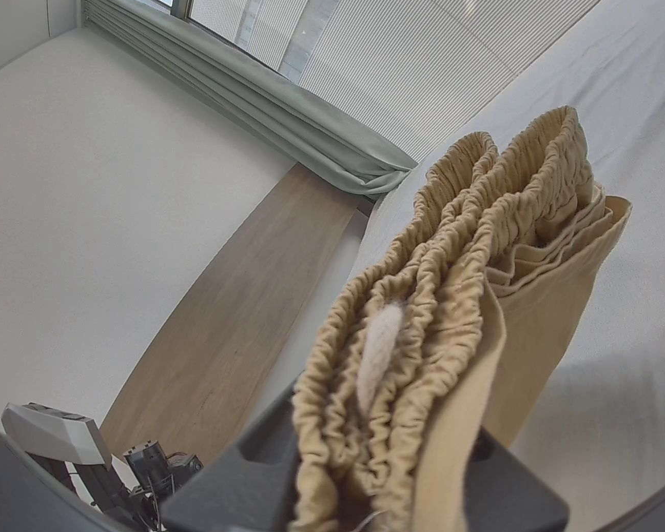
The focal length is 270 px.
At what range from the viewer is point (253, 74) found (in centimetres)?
102.5

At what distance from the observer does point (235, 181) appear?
118.6cm

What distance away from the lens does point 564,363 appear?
21.4 centimetres

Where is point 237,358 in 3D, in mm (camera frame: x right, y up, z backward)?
(-323, -318, -882)

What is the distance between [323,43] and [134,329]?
1.387m

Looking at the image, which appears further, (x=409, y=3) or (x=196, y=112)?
(x=196, y=112)

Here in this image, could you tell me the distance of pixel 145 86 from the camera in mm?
1151

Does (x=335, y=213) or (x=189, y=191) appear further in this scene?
(x=335, y=213)

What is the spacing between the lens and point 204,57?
1.014 meters

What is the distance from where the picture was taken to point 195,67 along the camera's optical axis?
1.060m

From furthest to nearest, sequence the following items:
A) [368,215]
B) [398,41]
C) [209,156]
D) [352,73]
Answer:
[368,215], [209,156], [352,73], [398,41]

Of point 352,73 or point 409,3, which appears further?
point 352,73

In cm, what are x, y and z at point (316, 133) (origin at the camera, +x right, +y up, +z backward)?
(-8.4, 61.6, -115.0)

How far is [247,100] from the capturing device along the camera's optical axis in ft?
3.655

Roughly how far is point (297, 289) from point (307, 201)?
436 mm

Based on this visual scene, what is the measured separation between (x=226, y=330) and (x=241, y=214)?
504 millimetres

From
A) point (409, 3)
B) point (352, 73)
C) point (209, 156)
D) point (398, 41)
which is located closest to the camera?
point (409, 3)

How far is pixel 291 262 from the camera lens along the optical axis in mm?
1099

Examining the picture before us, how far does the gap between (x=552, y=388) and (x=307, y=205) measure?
3.795 ft

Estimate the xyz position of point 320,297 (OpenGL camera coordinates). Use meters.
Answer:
(-0.050, -0.131, -1.104)

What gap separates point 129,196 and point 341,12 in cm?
119.8

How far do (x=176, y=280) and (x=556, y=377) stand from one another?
3.545 feet

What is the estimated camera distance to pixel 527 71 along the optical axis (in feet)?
1.950
